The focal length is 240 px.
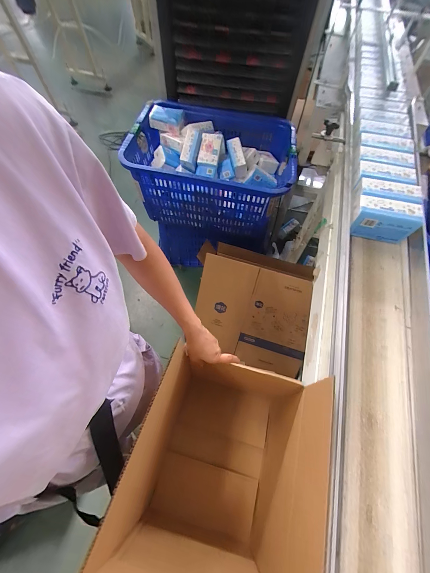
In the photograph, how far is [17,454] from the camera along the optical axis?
19.0 centimetres

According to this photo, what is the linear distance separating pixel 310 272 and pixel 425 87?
1.087 m

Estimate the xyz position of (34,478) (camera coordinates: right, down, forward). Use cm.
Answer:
(-16.5, 17.5, 22.2)

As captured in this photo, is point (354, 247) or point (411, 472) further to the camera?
point (354, 247)

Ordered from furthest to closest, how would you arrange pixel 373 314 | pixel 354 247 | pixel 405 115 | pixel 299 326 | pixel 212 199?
pixel 299 326 > pixel 212 199 > pixel 405 115 > pixel 354 247 > pixel 373 314

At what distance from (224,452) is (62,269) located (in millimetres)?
673

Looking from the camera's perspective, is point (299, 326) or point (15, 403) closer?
point (15, 403)

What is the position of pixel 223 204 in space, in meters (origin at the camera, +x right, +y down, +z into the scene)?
(0.039, -0.355, 1.049)

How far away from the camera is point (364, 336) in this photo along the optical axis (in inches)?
20.31

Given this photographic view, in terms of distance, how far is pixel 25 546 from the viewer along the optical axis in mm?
918

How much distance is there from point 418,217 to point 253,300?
70.2 centimetres

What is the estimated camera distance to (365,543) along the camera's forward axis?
0.376 meters

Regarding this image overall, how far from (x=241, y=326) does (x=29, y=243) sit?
3.580 ft

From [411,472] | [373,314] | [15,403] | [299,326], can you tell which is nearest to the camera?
[15,403]

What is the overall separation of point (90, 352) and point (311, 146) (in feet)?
3.828

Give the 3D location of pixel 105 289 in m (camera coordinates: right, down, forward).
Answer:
(-0.111, 0.003, 0.247)

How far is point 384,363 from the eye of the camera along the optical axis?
1.611 feet

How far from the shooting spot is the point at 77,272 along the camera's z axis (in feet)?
0.713

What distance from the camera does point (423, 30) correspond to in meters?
1.186

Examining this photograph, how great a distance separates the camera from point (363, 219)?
0.557 m

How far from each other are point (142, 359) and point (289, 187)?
0.782 meters

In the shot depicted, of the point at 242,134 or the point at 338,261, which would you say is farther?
the point at 242,134

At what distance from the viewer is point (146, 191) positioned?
1.085 meters
